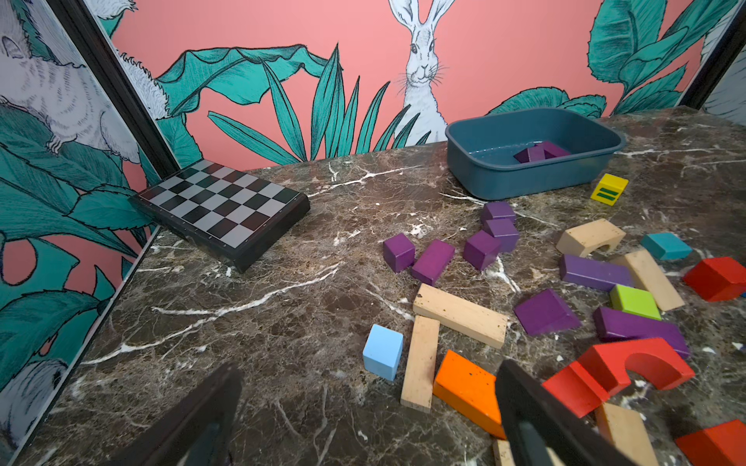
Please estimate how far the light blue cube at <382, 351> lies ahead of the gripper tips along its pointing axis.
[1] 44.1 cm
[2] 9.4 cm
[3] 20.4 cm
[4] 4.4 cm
[2]
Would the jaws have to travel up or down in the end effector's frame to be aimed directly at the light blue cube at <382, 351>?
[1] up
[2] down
[2]
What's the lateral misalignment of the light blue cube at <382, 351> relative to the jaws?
right by 1.4 cm
